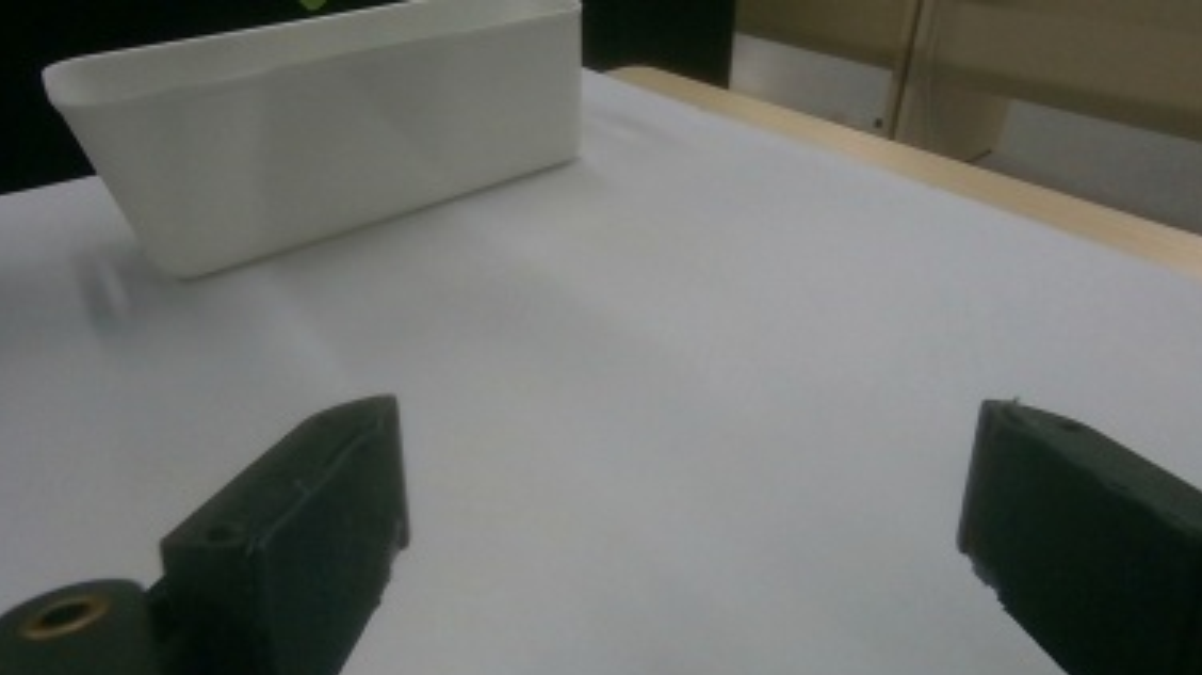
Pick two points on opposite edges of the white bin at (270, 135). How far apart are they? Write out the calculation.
Actual size ~ 25.9 cm
Edge pixels: (99, 172), (575, 93)
Apparent size = sqrt((575 - 99)**2 + (172 - 93)**2) = 483 px
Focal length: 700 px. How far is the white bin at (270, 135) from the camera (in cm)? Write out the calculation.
Depth = focal length * actual size / apparent size = 700 * 25.9 / 483 = 37.5 cm
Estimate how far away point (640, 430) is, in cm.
27.1
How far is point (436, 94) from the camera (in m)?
0.385
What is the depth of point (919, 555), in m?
0.223
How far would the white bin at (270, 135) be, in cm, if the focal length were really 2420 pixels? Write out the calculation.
Depth = focal length * actual size / apparent size = 2420 * 25.9 / 483 = 129.8 cm
